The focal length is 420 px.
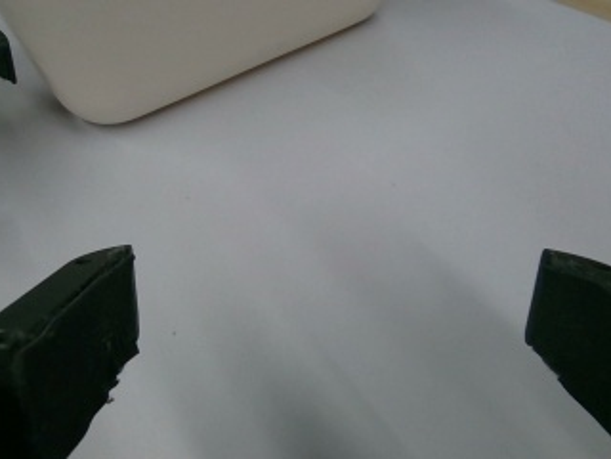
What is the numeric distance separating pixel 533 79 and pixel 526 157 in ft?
0.261

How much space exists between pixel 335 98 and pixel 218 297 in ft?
0.493

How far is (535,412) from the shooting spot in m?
0.146

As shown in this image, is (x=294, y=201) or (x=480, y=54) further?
(x=480, y=54)

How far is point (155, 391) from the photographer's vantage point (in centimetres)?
15.3

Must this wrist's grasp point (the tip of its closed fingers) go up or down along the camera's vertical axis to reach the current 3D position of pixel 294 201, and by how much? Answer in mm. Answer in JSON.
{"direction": "up", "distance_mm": 20}

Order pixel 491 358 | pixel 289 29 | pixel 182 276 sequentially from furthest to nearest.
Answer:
pixel 289 29, pixel 182 276, pixel 491 358

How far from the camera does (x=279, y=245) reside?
0.192 m

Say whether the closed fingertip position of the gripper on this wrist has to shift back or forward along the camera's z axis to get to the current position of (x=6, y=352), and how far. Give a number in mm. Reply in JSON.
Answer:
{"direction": "back", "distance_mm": 59}

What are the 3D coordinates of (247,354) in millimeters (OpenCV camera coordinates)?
(-23, 49, 161)

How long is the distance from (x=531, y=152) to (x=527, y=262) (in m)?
0.076

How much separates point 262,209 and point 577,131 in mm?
183

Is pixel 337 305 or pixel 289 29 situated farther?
pixel 289 29

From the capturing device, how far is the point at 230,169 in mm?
224

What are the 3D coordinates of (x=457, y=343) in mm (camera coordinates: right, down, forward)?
(58, 44, 162)

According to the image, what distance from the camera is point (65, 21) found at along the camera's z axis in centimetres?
19.1

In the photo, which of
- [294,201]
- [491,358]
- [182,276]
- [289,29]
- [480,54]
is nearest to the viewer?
[491,358]

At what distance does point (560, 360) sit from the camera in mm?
82

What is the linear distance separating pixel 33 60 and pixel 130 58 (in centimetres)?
4.9

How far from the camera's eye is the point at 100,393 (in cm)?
7.0

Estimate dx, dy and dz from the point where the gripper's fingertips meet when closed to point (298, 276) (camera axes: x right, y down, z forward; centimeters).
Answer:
(-0.8, 1.4, 6.9)

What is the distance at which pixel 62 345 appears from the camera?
0.203ft

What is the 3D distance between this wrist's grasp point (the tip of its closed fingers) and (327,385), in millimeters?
65

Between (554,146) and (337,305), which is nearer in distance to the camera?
(337,305)

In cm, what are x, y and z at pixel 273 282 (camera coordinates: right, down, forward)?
(-1.4, 2.3, 18.0)

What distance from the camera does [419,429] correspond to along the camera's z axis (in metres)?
0.143

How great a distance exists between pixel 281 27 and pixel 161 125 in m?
0.099
